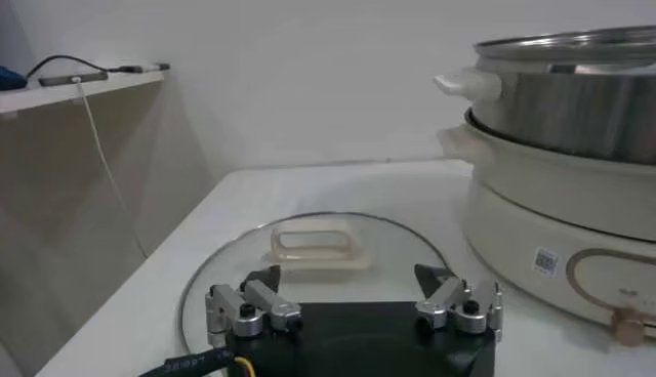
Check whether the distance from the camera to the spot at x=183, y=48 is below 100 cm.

yes

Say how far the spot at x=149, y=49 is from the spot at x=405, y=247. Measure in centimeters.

59.0 cm

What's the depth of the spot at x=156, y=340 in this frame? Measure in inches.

12.1 in

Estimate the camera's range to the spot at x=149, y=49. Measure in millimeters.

628 mm

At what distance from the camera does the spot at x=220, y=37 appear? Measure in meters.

0.610 m

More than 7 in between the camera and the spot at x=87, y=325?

yes

